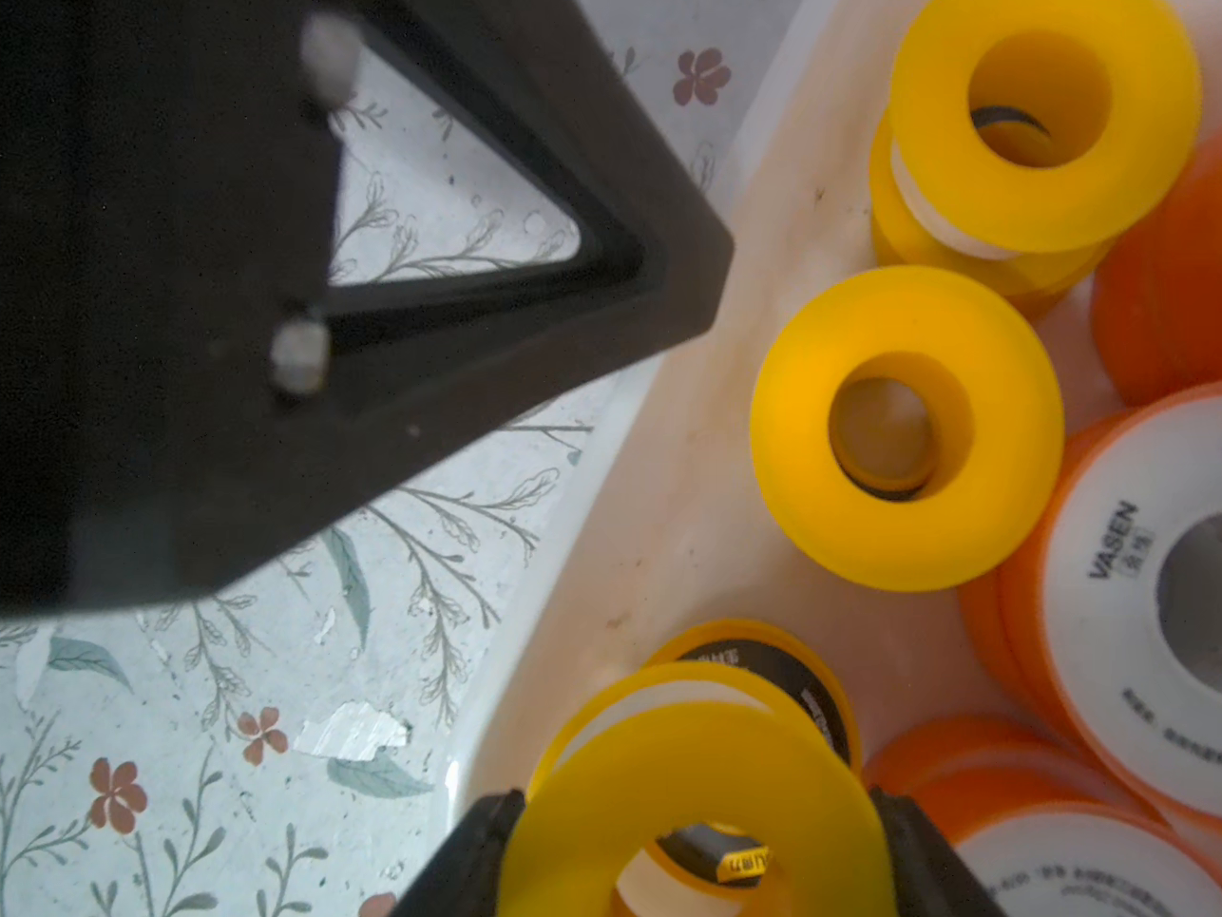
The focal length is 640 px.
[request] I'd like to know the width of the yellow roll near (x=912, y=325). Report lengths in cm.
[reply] 5.7
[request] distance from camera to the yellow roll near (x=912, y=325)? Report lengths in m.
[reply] 0.122
